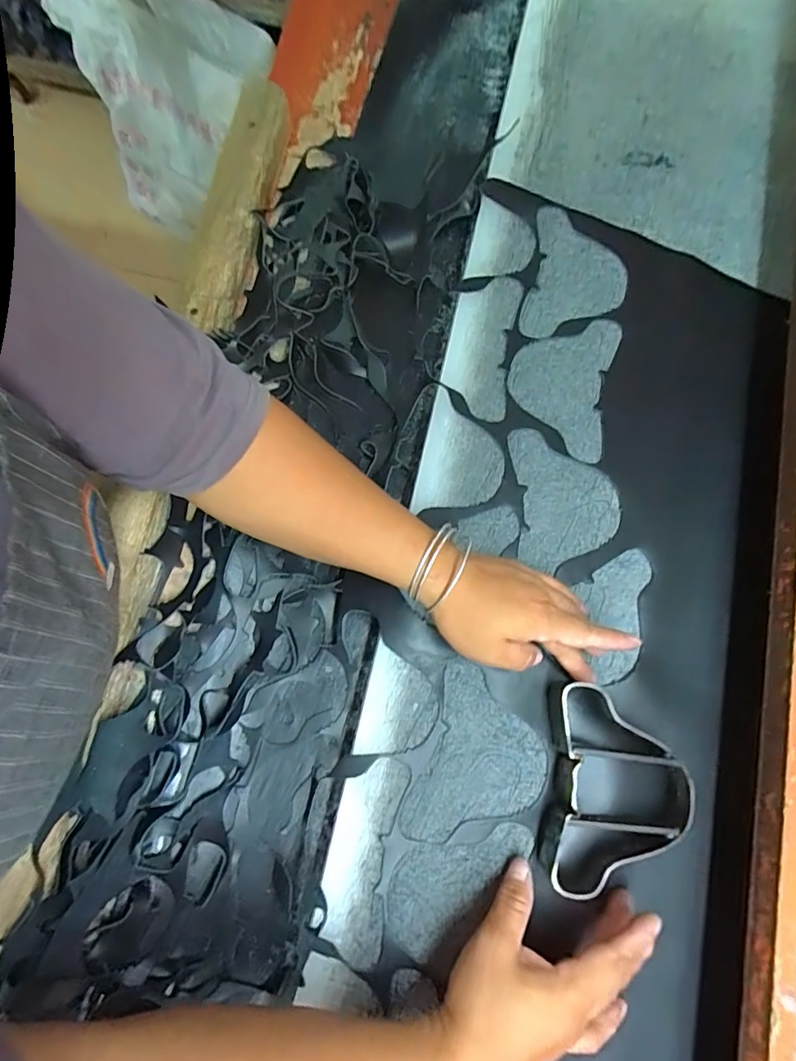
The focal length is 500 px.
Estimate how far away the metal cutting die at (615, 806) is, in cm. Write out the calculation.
Edge pixels: (584, 682), (584, 903)
Physical span ≈ 16.1 cm
Span in the image = 903 − 682 = 221 px
Depth = focal length × physical span ÷ span in the image = 500 × 16.1 ÷ 221 = 36.4 cm
